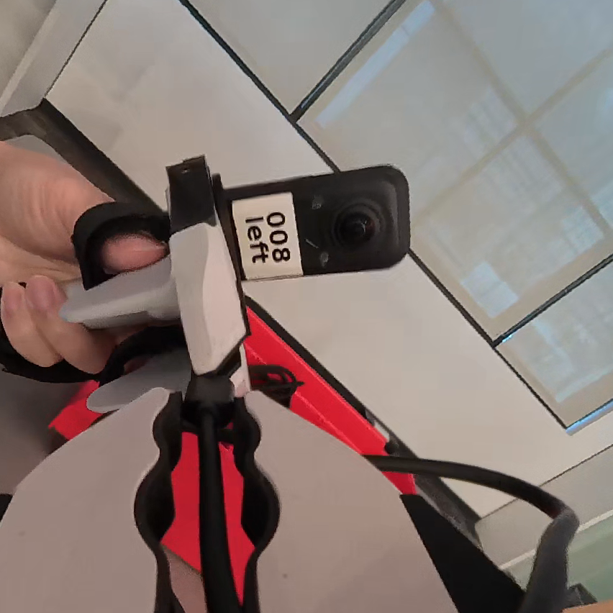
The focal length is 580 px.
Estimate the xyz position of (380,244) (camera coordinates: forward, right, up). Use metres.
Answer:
(0.283, 0.031, 0.024)

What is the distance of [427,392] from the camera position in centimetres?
330.9

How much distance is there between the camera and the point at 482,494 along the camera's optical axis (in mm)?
3545

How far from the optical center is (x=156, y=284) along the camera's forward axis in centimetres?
17.8

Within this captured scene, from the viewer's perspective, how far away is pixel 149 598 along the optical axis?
0.224 feet

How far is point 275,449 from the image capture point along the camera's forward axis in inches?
4.08

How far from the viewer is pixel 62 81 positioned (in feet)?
8.942

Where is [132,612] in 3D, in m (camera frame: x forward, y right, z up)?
(0.066, -0.022, -0.039)

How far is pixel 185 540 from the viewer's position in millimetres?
368

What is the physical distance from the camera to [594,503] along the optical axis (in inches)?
125.96

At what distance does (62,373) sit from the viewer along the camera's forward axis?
0.243m
